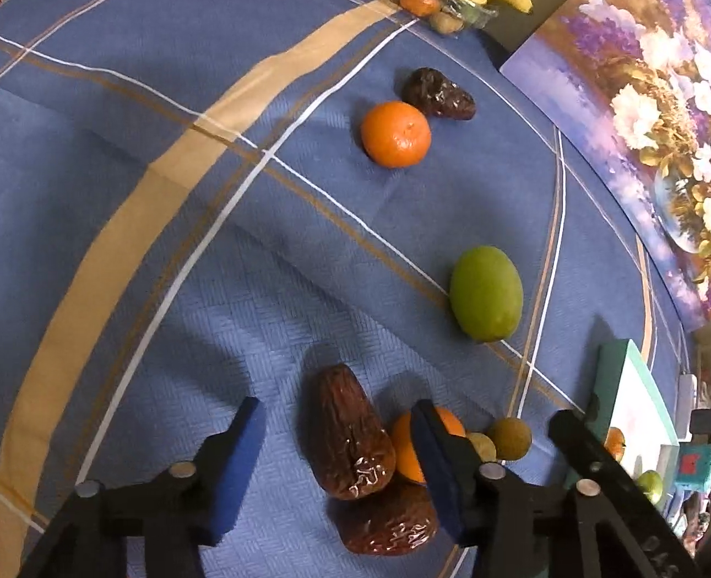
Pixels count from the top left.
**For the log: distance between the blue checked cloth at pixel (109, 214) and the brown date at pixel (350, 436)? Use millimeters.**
Approximately 140 mm

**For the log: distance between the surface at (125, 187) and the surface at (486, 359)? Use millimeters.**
Approximately 206 mm

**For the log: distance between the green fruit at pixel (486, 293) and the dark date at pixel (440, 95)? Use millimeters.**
Approximately 135 mm

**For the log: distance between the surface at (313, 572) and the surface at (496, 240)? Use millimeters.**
Approximately 214 mm

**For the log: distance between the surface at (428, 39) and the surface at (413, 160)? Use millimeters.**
Approximately 188 mm

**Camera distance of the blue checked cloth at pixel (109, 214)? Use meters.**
Approximately 0.119 m

